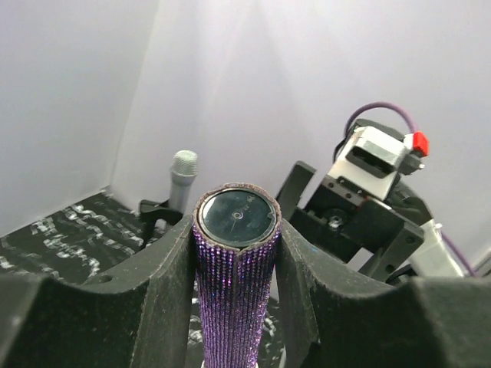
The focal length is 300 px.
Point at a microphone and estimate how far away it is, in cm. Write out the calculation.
Location: (185, 162)
Opposite edges: (171, 180), (192, 182)
Span in the image = √((192 - 171)² + (182 - 180)²) = 21 px
Actual span ≈ 3.7 cm
Depth = focal length · actual span / span in the image = 300 · 3.7 / 21 = 52.9 cm
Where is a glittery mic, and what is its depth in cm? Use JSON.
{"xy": [238, 218], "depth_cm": 12.4}
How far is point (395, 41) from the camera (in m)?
0.633
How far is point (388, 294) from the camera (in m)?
0.033
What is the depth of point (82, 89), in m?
0.726
